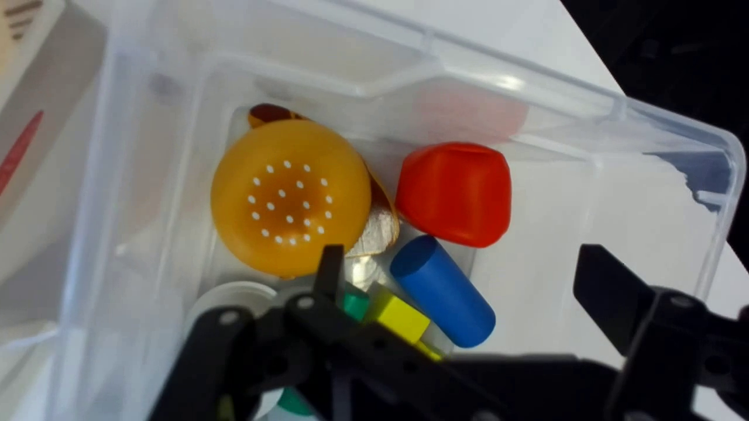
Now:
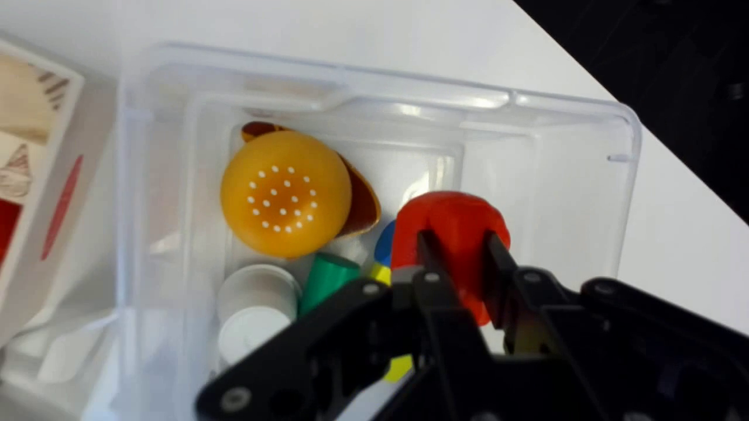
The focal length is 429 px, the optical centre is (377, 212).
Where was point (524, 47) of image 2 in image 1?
[571, 68]
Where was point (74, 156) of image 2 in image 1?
[31, 110]
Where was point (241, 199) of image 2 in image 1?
[239, 197]
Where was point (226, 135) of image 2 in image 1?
[227, 117]
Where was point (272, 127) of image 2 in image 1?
[288, 114]
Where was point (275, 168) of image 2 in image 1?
[287, 164]
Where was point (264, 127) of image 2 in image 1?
[277, 113]
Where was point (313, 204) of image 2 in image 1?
[327, 215]
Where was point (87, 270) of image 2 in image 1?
[21, 266]
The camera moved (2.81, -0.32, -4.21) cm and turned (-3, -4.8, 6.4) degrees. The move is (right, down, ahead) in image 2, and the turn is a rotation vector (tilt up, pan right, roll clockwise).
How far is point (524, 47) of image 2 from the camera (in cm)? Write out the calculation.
Same point in image 1: (571, 68)
Lens distortion: small
Corrected for the turn = (571, 68) rotated by (3, 4.8, -6.4) degrees = (601, 12)
Shift in x = 601 - 524 = 77 px
Pixels from centre = 601 - 377 = 224 px
Depth = (focal length * move right - pixels from centre * move ahead) / shift = (429 * 2.81 - 224 * (-4.21)) / 77 = (1205.49 - (-943.04)) / 77 = 2148.53 / 77 = 27.9 cm
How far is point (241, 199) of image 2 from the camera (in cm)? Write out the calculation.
Same point in image 1: (239, 197)
Lens distortion: small
Corrected for the turn = (239, 197) rotated by (3, 4.8, -6.4) degrees = (275, 188)
Shift in x = 275 - 241 = 34 px
Pixels from centre = 275 - 377 = -102 px
Depth = (focal length * move right - pixels from centre * move ahead) / shift = (429 * 2.81 - (-102) * (-4.21)) / 34 = (1205.49 - 429.42) / 34 = 776.07 / 34 = 22.8 cm
